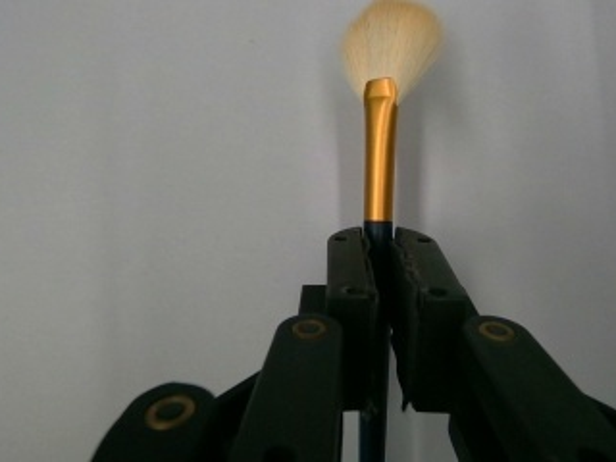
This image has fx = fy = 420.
A straight line from the surface at (95, 143) to the surface at (395, 326) would be 11.2 cm long.
The estimated depth of the makeup brush @ (382, 145) from the camera is 8.6 cm.
Taking depth into account, the makeup brush @ (382, 145) and the surface at (99, 79) are 10.3 cm apart.
Comparing the surface at (99, 79) and the surface at (532, 249), the more distant object is the surface at (99, 79).
Of the surface at (572, 282) and the surface at (395, 326), the one in front from the camera's view is the surface at (395, 326).
